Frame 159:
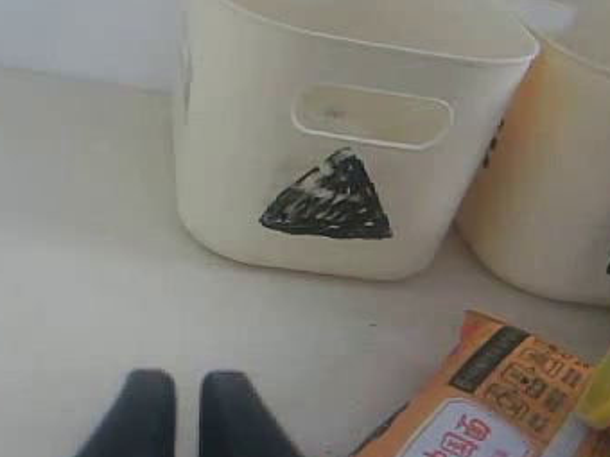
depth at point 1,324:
398 mm.
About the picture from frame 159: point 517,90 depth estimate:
507 mm.
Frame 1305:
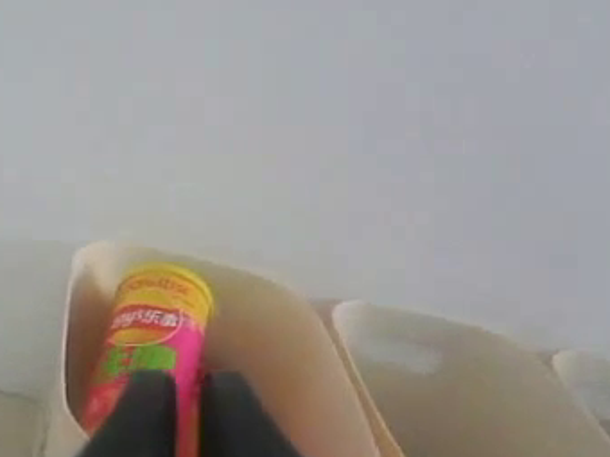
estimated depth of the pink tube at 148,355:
545 mm.
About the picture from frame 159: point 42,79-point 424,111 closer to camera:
Point 424,111.
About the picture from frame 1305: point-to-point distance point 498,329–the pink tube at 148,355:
299 mm.
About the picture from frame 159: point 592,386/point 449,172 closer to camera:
Point 592,386.
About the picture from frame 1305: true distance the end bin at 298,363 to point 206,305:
74 mm.
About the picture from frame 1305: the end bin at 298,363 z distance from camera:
612 mm.
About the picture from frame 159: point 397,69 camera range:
420 mm.
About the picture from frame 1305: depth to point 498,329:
714 mm.
